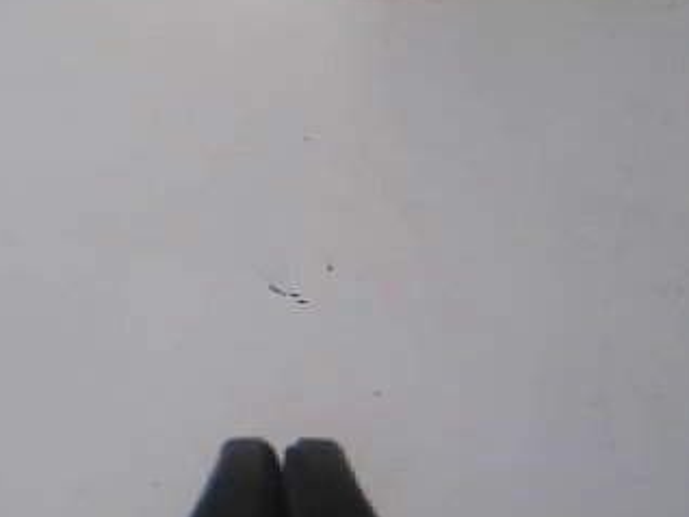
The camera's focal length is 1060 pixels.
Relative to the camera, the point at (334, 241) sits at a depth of 33.8 cm.
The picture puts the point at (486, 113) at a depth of 37.8 cm.
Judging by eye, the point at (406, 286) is 32.0 cm from the camera.
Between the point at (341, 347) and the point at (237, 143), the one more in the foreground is the point at (341, 347).
